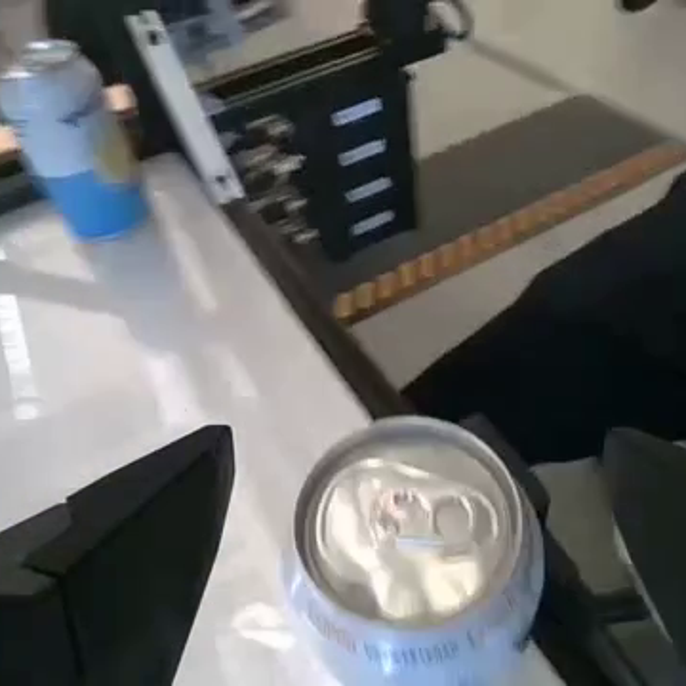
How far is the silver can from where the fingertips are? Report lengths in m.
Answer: 0.038
